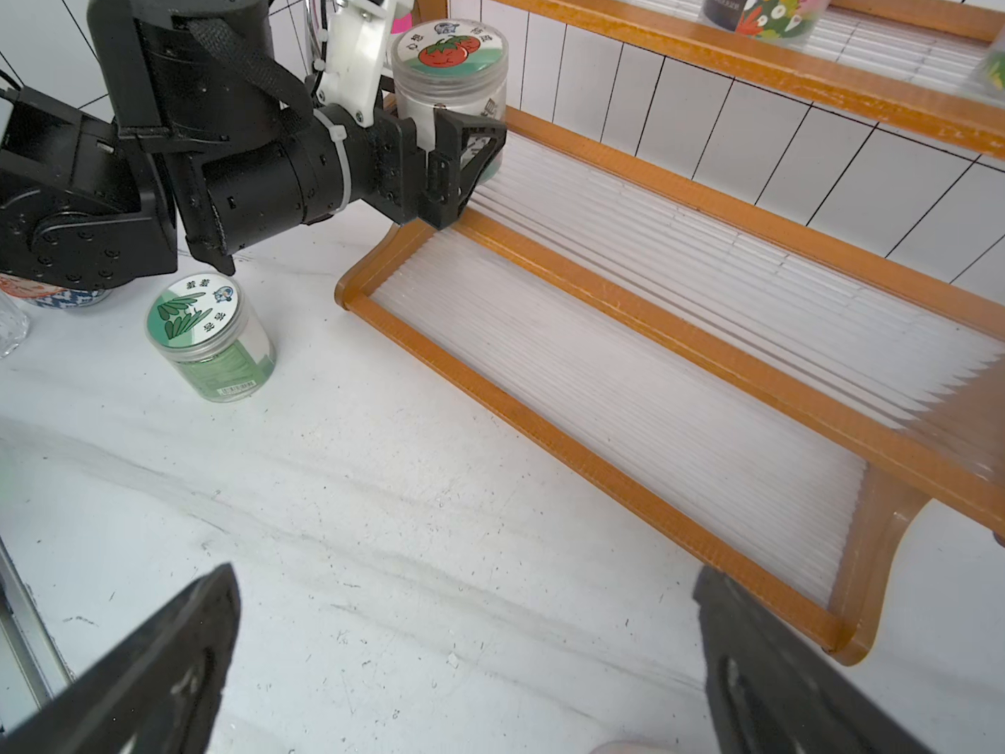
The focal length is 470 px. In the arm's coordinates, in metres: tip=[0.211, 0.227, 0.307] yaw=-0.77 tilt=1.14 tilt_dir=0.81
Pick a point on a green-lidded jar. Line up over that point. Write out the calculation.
Green-lidded jar: at (206, 339)
Where the gripper would land: (470, 698)
Error right in the picture ~ -0.218 m
Error up in the picture ~ 0.219 m
Picture right, in the arm's axes = (cos(yaw), sin(yaw)) = (cos(-0.77), sin(-0.77)) = (0.718, -0.696)
Picture up, in the arm's axes = (-sin(yaw), cos(yaw)) = (0.696, 0.718)
Move = error right * picture right + error up * picture up = -0.218 * (0.718, -0.696) + 0.219 * (0.696, 0.718) = (-0.004, 0.309) m
Target = tip + move = (0.211, 0.227) + (-0.004, 0.309) = (0.207, 0.536) m
Distance to move = sqrt((-0.004)**2 + 0.309**2) = 0.309 m
Lined up before moving (within 0.02 m)? 0.309 >= 0.02, so no
